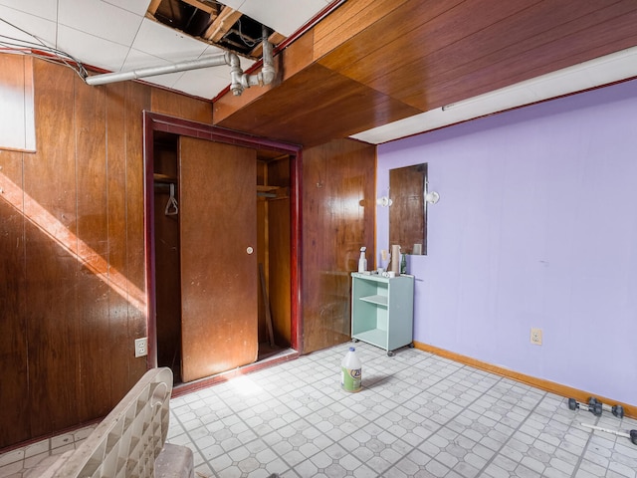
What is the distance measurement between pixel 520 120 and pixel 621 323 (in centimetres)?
160

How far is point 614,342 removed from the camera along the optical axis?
2023 mm

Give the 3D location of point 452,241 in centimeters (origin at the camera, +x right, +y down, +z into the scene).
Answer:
(125, 2, 286)

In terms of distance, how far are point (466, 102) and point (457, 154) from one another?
57 cm

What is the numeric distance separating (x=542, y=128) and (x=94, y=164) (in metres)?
3.13

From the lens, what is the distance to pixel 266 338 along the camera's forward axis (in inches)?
133

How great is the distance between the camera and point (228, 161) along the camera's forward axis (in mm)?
2434

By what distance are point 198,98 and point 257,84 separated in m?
0.85

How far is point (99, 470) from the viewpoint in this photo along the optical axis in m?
0.60

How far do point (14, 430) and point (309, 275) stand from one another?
84.5 inches

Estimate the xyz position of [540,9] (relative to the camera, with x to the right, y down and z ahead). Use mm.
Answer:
(790, -815, 1083)

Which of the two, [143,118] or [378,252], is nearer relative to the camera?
[143,118]

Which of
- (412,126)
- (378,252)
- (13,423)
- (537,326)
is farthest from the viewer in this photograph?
(378,252)

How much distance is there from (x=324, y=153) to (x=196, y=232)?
4.85 feet

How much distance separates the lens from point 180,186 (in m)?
2.21

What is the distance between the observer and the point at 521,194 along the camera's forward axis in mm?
2434

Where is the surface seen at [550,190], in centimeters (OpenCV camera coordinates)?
(174, -36, 228)

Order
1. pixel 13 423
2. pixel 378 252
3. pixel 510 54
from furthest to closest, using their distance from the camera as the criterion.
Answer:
pixel 378 252 > pixel 13 423 > pixel 510 54

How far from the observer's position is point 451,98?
6.08 feet

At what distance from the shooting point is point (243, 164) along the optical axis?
99.0 inches

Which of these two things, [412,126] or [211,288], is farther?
[412,126]

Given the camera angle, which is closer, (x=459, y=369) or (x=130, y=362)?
(x=130, y=362)

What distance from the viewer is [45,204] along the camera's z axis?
1.73 meters
